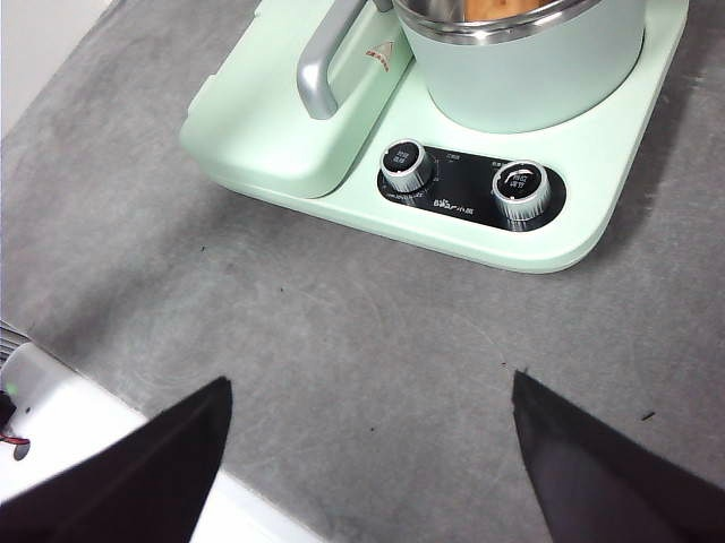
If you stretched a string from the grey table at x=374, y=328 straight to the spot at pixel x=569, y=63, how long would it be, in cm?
It comes to 22.0 cm.

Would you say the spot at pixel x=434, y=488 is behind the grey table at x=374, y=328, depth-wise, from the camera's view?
no

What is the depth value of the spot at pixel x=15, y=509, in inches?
Its depth is about 2.8 in.

